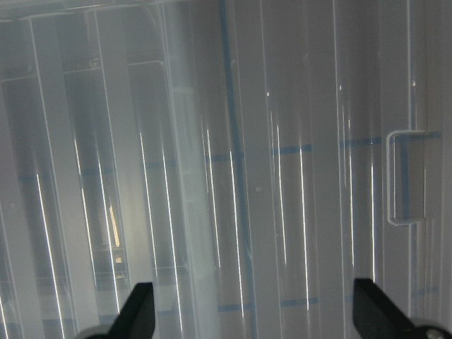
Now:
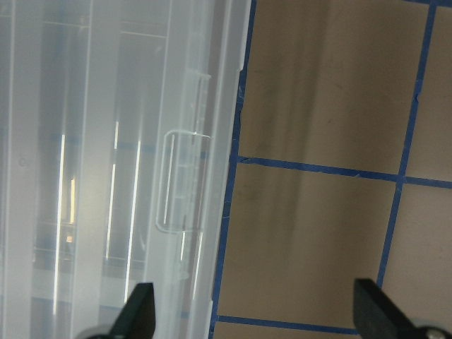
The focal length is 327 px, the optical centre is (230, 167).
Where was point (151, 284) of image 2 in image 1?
on the gripper
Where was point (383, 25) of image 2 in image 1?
out of view
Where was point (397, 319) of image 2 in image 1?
on the gripper
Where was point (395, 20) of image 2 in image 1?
out of view
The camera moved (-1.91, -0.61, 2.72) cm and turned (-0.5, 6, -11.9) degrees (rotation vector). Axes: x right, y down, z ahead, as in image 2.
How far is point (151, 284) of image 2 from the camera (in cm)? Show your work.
Same point in image 1: it moves with the camera, so can't triangulate
Estimated depth ≈ 14.3 cm
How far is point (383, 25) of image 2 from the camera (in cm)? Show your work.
Same point in image 1: out of view, so can't triangulate
Estimated depth ≈ 42.9 cm
